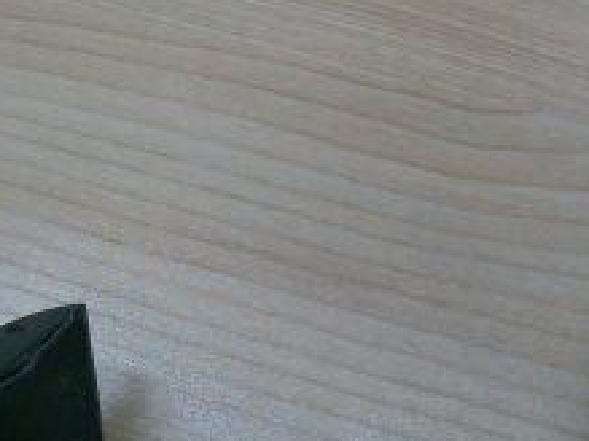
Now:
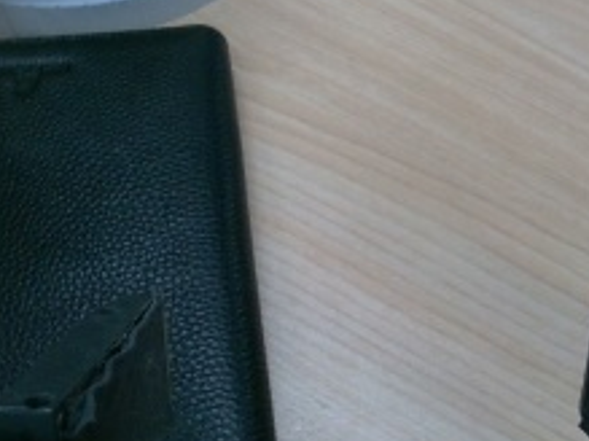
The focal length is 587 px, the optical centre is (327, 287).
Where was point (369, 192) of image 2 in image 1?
[77, 84]
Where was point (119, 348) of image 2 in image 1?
on the gripper
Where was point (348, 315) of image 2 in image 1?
[39, 271]
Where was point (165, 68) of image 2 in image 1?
out of view
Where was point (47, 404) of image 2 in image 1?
on the gripper
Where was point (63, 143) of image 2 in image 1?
out of view
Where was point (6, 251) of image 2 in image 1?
out of view
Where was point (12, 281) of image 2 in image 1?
out of view
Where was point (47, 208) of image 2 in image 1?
out of view
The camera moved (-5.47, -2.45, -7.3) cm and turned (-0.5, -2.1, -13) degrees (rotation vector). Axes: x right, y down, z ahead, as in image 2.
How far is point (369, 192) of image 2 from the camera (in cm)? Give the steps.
Match in image 1: (77, 84)
Lens distortion: small
With the camera's turn undone = (77, 84) rotated by (0.5, 2.1, 13) degrees = (153, 33)
Parallax in x = 153 - 369 = -216 px
Pixels from centre = 153 - 327 = -174 px
Depth = (focal length * move right - pixels from centre * move ahead) / parallax = (587 * (-5.47) - (-174) * (-7.3)) / (-216) = (-3210.89 - 1270.2) / (-216) = -4481.09 / (-216) = 20.7 cm
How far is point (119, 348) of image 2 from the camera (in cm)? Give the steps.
Match in image 1: it moves with the camera, so can't triangulate
Depth: about 8.1 cm
